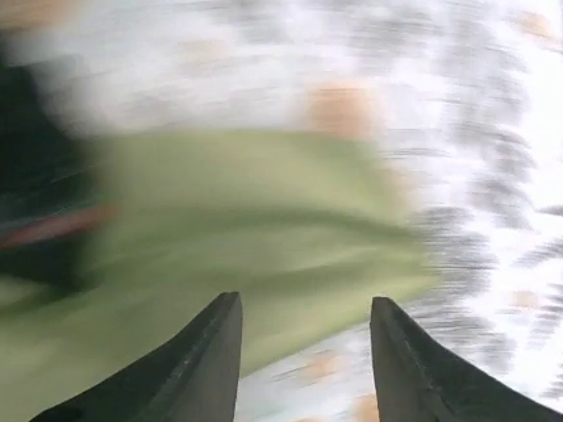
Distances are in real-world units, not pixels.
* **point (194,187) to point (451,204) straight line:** 4.7 inches
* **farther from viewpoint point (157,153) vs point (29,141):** point (157,153)
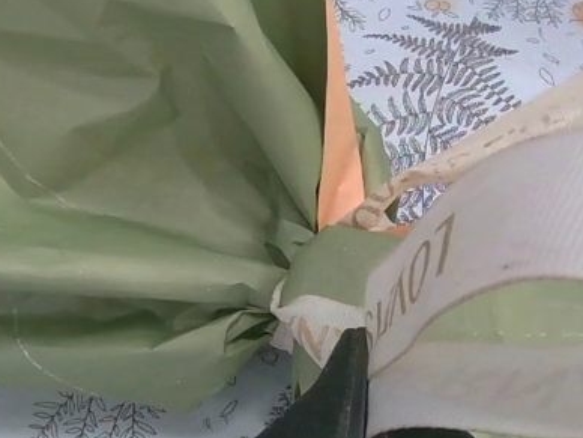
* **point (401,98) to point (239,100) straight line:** 5.8 inches
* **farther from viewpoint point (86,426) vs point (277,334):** point (86,426)
